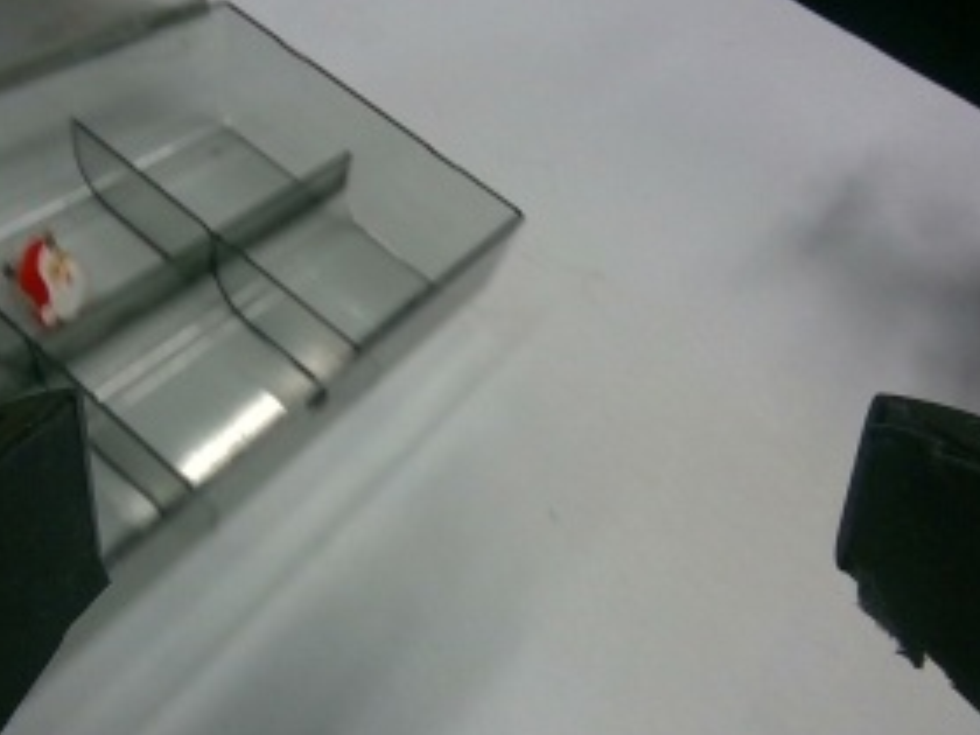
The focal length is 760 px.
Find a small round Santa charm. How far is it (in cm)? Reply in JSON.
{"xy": [47, 274], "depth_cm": 19.7}
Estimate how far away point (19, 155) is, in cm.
21.7
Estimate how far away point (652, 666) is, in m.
0.200
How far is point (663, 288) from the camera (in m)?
0.286
